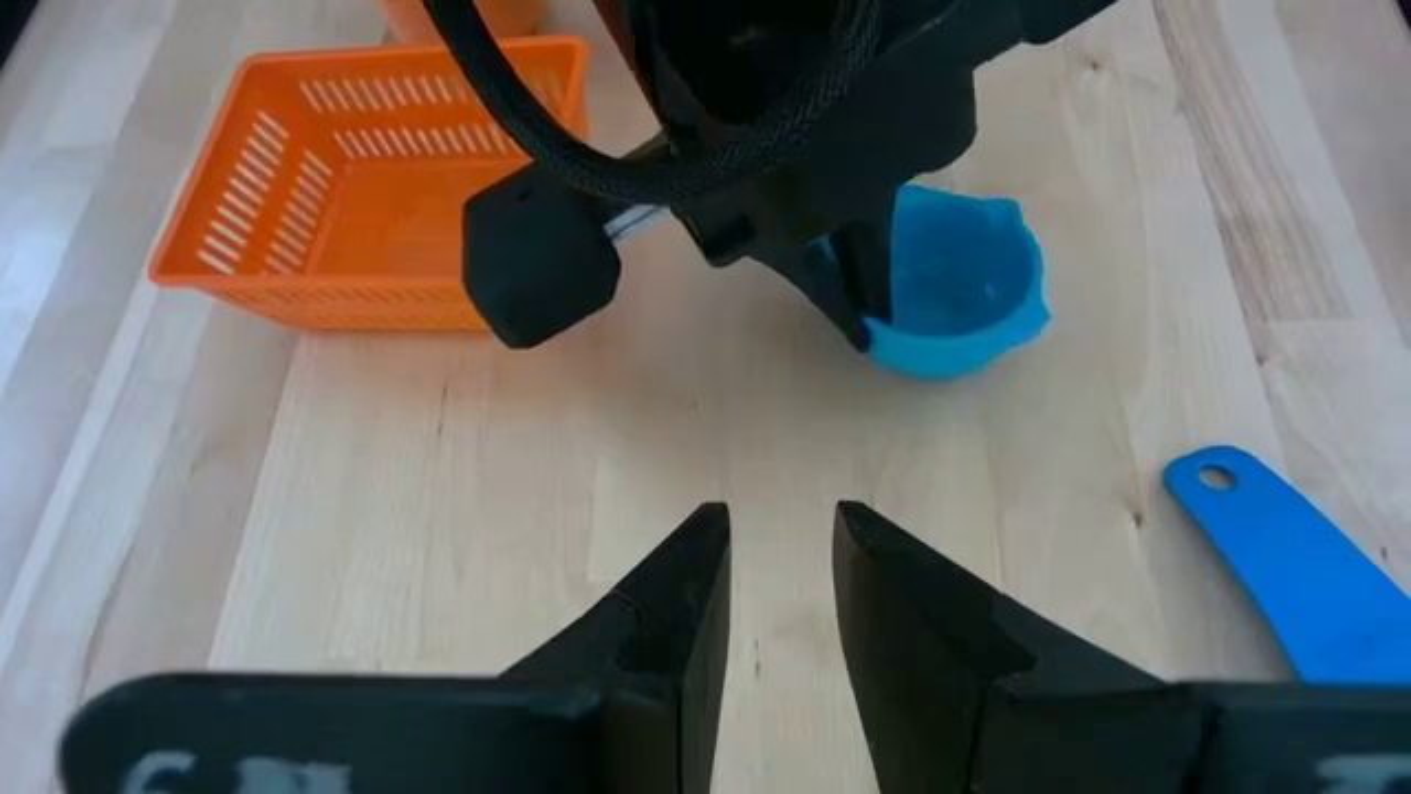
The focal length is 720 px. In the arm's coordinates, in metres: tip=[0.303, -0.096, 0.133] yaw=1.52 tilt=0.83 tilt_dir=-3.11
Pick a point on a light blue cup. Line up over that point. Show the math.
Light blue cup: pixel (966, 256)
Going straight down, the gripper lands at: (785, 657)
Gap right in the image ~ 0.071 m
Gap up in the image ~ 0.131 m
Image right, in the arm's axes = (cos(yaw), sin(yaw)) = (cos(1.52), sin(1.52)) = (0.051, 0.999)
Image up, in the arm's axes = (-sin(yaw), cos(yaw)) = (-0.999, 0.051)
Move = gap right * image right + gap up * image up = 0.071 * (0.051, 0.999) + 0.131 * (-0.999, 0.051) = (-0.127, 0.078) m
Goal = tip + move = (0.303, -0.096) + (-0.127, 0.078) = (0.176, -0.018) m
Length of the move = sqrt((-0.127)**2 + 0.078**2) = 0.149 m
Lined up before the move (within 0.02 m)? 0.149 >= 0.02, so no
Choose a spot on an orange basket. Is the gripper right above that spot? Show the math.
Orange basket: pixel (356, 144)
Going straight down, the gripper lands at: (785, 657)
Gap right in the image ~ -0.187 m
Gap up in the image ~ 0.224 m
Image right, in the arm's axes = (cos(yaw), sin(yaw)) = (cos(1.52), sin(1.52)) = (0.051, 0.999)
Image up, in the arm's axes = (-sin(yaw), cos(yaw)) = (-0.999, 0.051)
Move = gap right * image right + gap up * image up = -0.187 * (0.051, 0.999) + 0.224 * (-0.999, 0.051) = (-0.233, -0.175) m
Goal = tip + move = (0.303, -0.096) + (-0.233, -0.175) = (0.070, -0.271) m
Length of the move = sqrt((-0.233)**2 + (-0.175)**2) = 0.291 m
Lined up (within 0.02 m)? 0.291 >= 0.02, so no
